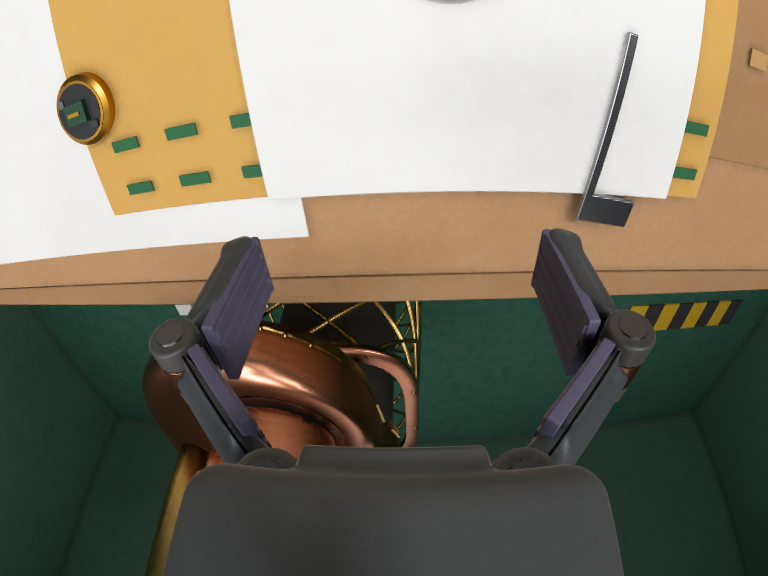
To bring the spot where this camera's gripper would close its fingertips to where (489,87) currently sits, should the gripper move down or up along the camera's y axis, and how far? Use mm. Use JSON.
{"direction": "up", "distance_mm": 148}

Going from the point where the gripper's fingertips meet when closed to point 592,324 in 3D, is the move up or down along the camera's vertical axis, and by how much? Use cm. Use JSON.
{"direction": "down", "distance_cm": 2.0}

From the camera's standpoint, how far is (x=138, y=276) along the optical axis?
438mm

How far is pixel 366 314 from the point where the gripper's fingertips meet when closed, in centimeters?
75.3

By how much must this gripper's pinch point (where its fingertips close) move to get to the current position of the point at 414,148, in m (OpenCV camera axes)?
(0.020, -0.106, 0.179)

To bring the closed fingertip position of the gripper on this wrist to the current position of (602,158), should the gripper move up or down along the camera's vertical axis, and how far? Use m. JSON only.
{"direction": "up", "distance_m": 0.105}

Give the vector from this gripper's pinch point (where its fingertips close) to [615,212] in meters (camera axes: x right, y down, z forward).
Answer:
(0.221, -0.063, 0.198)

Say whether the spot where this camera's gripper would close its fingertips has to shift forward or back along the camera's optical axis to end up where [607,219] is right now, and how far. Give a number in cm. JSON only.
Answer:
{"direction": "forward", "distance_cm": 20.4}

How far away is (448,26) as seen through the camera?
9.68 inches

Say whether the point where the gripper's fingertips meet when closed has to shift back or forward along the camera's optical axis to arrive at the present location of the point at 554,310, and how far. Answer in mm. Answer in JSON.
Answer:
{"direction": "back", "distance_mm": 21}

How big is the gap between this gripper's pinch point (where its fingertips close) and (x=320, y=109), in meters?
0.216

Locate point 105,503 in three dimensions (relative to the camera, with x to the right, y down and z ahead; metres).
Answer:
(-1.743, 1.349, 1.765)

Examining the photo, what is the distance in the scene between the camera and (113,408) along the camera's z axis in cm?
221.9

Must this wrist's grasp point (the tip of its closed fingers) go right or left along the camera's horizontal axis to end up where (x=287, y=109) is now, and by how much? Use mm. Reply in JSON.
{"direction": "left", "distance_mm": 85}

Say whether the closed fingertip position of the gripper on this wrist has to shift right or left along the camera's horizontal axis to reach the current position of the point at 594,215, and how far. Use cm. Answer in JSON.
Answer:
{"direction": "right", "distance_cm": 19.8}

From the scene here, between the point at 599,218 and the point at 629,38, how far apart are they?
0.175m

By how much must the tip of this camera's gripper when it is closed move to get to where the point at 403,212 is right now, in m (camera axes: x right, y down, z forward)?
(0.013, -0.062, 0.235)

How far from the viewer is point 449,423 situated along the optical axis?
2.001 metres
